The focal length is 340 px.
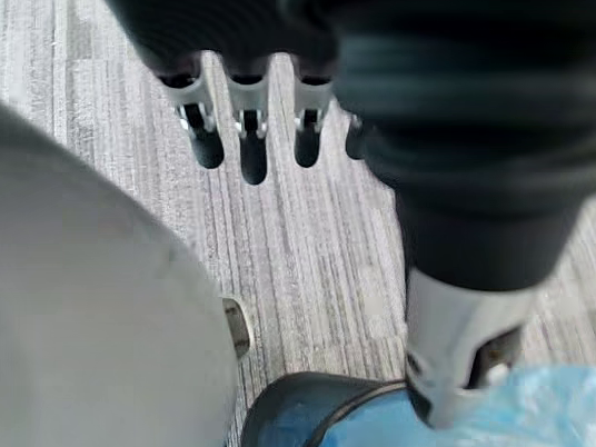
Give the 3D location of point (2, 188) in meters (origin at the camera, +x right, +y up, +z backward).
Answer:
(-0.058, 0.007, -0.064)

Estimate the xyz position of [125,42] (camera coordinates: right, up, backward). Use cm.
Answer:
(-25.3, 26.4, -49.4)

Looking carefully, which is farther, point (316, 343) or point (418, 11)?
point (316, 343)

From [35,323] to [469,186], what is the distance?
83 mm

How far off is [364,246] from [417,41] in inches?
18.72

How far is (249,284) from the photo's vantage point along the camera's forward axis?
442 millimetres

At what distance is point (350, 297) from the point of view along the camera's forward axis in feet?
1.570

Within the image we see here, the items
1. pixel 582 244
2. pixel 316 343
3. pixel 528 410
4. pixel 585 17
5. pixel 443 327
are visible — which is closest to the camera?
pixel 585 17

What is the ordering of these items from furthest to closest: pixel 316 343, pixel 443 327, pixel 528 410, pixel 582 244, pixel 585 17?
pixel 582 244 → pixel 316 343 → pixel 528 410 → pixel 443 327 → pixel 585 17

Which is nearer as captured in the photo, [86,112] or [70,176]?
[70,176]

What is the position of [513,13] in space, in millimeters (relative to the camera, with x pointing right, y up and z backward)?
(25, 24, -40)

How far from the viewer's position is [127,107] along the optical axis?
0.467 metres

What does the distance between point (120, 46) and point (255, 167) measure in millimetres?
452

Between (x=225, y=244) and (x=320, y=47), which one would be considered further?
(x=225, y=244)

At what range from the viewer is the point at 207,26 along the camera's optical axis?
0.220 ft

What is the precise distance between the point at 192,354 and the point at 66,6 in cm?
59.9

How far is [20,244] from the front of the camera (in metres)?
0.065

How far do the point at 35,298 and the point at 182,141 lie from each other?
1.461 feet

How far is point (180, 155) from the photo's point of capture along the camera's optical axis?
0.470 meters

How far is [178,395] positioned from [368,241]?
44.2 centimetres

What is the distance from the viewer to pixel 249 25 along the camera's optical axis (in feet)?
0.211

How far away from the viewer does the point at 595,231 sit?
0.684 m

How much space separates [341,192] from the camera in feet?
1.735
